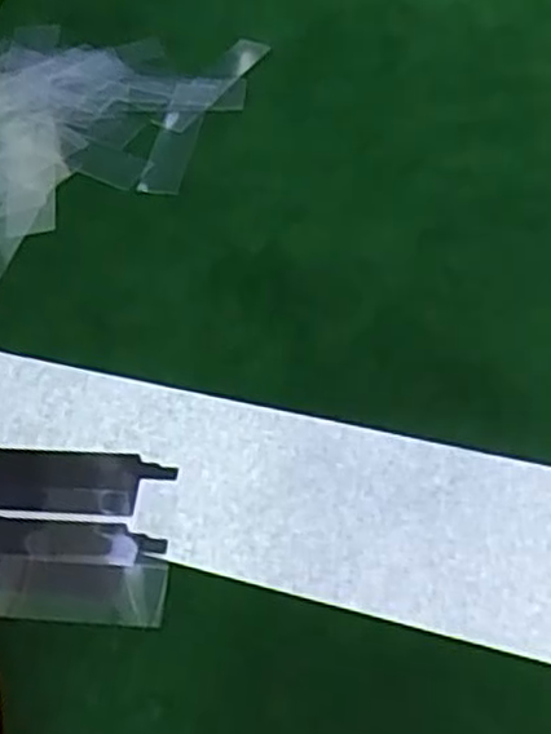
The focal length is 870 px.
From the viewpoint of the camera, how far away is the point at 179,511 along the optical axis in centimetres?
23.0

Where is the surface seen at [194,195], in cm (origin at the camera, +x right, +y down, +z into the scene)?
(-2.9, -6.2, 30.9)

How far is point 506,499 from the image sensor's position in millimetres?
230

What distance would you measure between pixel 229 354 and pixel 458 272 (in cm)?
8.0

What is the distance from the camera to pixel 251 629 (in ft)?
0.691

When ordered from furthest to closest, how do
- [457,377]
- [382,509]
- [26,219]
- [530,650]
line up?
[26,219], [457,377], [382,509], [530,650]

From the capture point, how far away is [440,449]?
0.239m

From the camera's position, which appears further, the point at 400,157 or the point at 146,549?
the point at 400,157

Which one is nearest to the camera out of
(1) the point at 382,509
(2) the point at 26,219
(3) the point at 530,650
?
(3) the point at 530,650

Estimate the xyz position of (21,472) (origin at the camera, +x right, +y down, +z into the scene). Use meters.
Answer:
(-0.070, 0.029, 0.238)

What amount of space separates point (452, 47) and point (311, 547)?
0.245m

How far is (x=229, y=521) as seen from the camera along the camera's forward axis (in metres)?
0.228

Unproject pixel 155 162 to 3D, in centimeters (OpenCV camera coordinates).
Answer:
(-4.5, -7.8, 32.1)

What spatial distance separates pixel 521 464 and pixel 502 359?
35 millimetres

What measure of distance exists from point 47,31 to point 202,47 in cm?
7.6

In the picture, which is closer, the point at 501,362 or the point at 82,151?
the point at 501,362

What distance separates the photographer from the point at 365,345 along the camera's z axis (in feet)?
0.863

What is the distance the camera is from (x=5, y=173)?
320 mm

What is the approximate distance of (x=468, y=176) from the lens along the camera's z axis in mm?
312

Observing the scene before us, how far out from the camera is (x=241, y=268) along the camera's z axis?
0.929ft

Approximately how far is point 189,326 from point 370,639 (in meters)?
0.106

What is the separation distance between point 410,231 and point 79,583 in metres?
0.157
